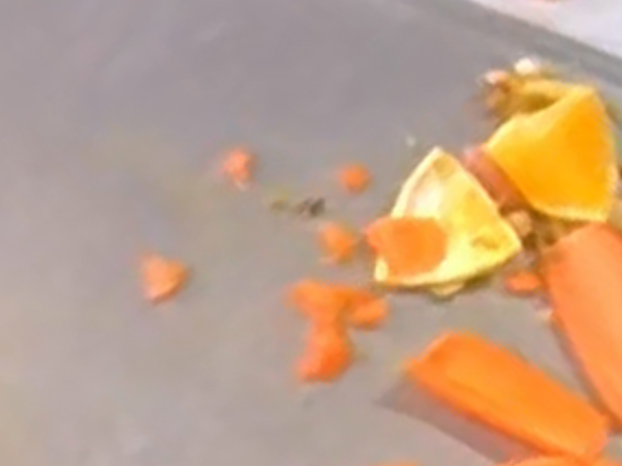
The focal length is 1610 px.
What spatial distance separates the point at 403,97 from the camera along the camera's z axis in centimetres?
57.2

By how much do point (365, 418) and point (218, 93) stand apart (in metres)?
0.13

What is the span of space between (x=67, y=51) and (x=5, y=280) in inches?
3.40

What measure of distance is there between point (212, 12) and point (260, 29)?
0.02 meters

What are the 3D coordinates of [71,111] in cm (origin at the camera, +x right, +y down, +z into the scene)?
(-8.5, -4.3, 57.8)

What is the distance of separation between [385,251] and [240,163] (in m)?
0.06

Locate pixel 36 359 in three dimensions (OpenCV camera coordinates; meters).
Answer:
(-0.093, 0.043, 0.548)

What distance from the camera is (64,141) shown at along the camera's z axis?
0.58 m

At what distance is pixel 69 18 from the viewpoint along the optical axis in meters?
0.59

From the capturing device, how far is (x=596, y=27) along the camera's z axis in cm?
58.6

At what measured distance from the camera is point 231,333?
0.55 m

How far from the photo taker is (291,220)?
56.2 centimetres

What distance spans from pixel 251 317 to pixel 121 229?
56 millimetres

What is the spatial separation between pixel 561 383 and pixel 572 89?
0.11 metres

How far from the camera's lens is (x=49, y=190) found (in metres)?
0.57

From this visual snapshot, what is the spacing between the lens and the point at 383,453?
525 millimetres

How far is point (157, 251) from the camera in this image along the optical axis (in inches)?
22.07

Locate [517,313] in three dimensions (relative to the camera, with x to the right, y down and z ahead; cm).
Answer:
(7.0, 2.7, 54.3)
